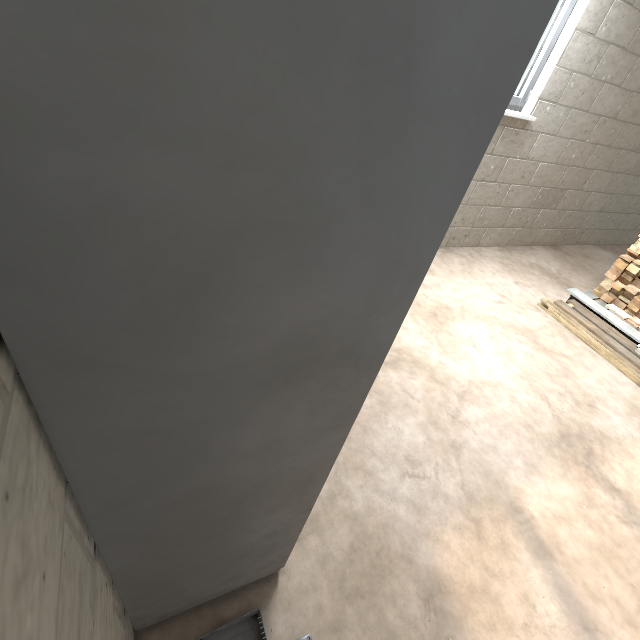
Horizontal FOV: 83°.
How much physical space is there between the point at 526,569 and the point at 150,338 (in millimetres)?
1734

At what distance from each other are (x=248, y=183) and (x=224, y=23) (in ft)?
0.342

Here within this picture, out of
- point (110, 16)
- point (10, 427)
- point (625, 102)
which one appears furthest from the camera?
point (625, 102)

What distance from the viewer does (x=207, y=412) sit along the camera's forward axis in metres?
0.489

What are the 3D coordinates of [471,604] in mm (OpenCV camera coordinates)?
(539, 1013, 1290)

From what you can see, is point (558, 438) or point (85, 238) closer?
point (85, 238)

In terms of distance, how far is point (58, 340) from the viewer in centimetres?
33.0

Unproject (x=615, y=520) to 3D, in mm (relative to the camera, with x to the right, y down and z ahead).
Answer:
(1372, 931, 1683)

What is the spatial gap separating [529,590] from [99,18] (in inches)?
74.84

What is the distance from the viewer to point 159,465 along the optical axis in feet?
1.728

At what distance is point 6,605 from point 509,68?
1.979 feet

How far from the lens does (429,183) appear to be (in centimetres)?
38.0

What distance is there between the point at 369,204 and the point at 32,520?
17.62 inches

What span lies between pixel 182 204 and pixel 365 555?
1444 millimetres

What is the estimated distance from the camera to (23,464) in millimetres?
339

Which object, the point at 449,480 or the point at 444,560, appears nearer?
the point at 444,560

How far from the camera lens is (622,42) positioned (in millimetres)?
2852

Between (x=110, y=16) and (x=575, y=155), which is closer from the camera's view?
(x=110, y=16)

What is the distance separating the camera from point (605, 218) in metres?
4.481

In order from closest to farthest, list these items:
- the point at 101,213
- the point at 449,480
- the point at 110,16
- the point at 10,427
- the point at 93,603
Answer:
the point at 110,16, the point at 101,213, the point at 10,427, the point at 93,603, the point at 449,480

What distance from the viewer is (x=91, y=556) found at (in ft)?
1.947

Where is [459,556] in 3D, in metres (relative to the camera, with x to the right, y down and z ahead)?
(0.541, 0.917, 1.406)

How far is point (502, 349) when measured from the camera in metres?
2.521
